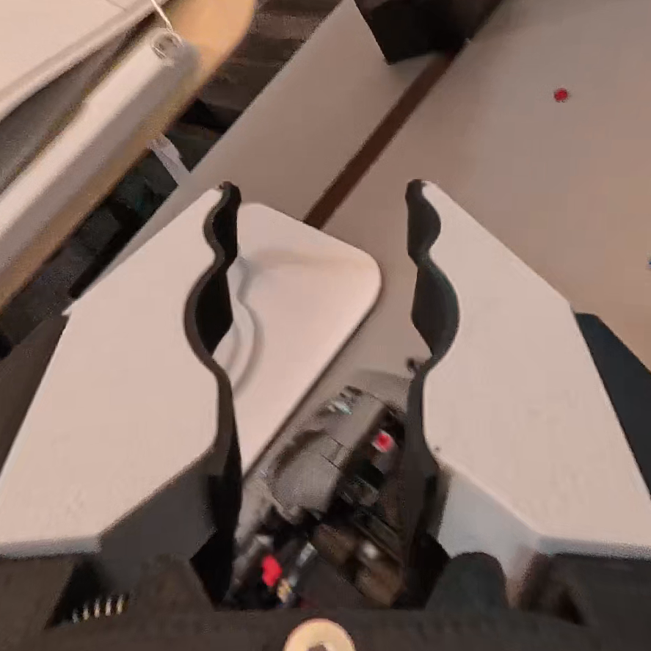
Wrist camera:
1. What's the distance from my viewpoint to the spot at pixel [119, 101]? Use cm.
23.0 centimeters
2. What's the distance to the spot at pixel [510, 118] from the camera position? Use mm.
368 millimeters
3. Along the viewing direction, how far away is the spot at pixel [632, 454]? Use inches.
2.9 inches
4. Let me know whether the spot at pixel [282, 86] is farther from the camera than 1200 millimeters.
no
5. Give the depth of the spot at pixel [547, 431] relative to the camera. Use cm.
7.6 centimeters
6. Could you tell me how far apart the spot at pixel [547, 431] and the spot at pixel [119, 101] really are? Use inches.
8.6 inches
